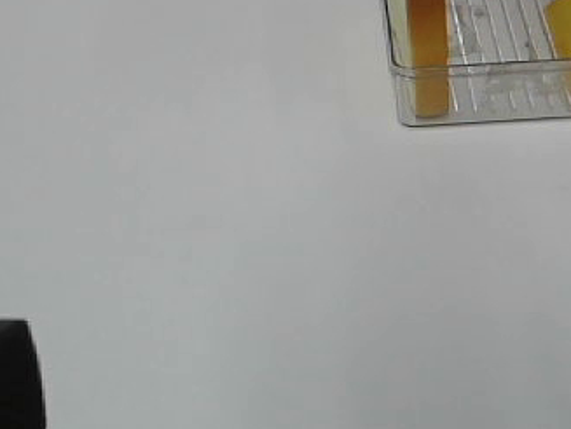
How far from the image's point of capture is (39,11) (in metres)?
0.556

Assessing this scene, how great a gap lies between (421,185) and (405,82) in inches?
2.21

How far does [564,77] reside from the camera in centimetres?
45.4

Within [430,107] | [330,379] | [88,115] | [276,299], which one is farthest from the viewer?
[88,115]

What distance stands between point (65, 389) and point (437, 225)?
190mm

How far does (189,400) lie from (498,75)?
22.5 centimetres

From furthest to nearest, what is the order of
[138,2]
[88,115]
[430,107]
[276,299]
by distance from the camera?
[138,2], [88,115], [430,107], [276,299]

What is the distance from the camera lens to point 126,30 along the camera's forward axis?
541 millimetres

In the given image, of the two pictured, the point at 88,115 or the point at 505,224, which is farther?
the point at 88,115

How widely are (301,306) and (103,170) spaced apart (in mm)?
138

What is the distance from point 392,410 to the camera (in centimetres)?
38.1

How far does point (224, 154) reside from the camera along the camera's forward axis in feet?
1.563

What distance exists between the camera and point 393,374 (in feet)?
1.284

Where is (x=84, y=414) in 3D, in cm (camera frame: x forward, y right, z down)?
(39.3, -8.5, 8.5)

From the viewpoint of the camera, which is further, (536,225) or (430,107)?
(430,107)

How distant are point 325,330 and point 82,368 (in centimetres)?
10.9

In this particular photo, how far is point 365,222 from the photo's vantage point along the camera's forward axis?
1.450 ft

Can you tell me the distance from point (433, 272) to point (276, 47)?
18.3cm

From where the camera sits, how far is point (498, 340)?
396 mm

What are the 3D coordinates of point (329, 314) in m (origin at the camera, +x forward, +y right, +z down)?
(0.412, 0.021, 0.047)

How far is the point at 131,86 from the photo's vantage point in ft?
1.679

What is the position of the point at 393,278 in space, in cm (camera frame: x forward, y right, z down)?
(42.1, 5.3, 3.1)

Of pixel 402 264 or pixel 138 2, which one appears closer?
pixel 402 264
